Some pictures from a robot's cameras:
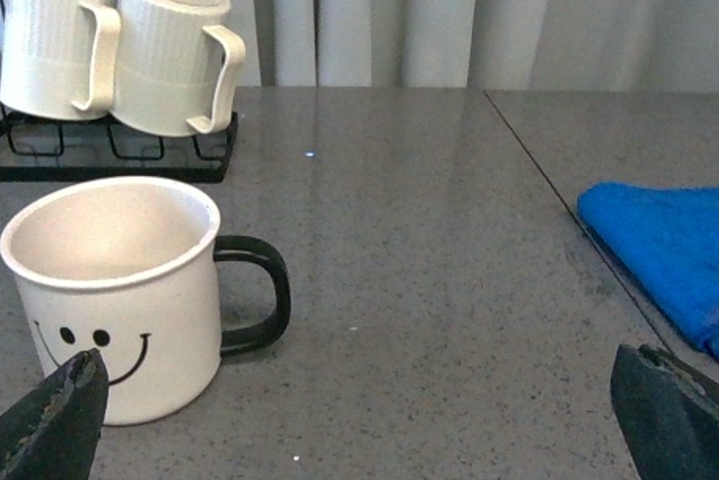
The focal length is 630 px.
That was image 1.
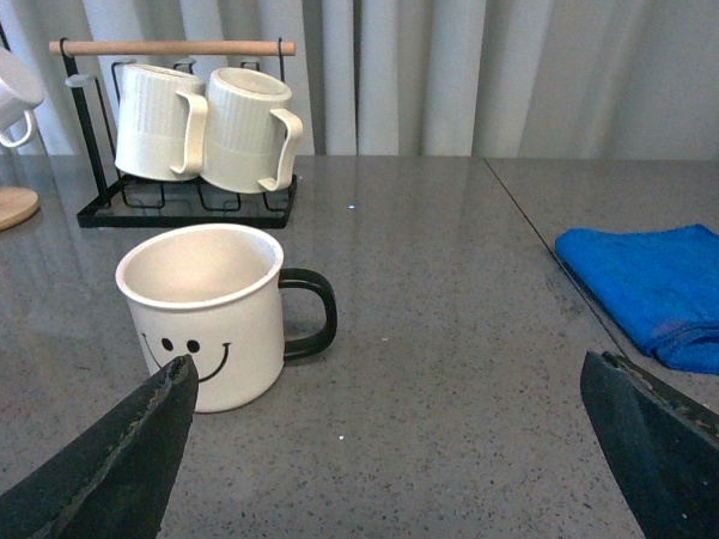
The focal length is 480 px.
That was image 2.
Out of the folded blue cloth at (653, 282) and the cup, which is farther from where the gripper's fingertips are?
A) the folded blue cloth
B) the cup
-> A
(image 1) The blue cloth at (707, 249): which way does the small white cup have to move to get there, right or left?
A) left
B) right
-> B
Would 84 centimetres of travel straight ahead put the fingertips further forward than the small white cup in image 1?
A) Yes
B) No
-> A
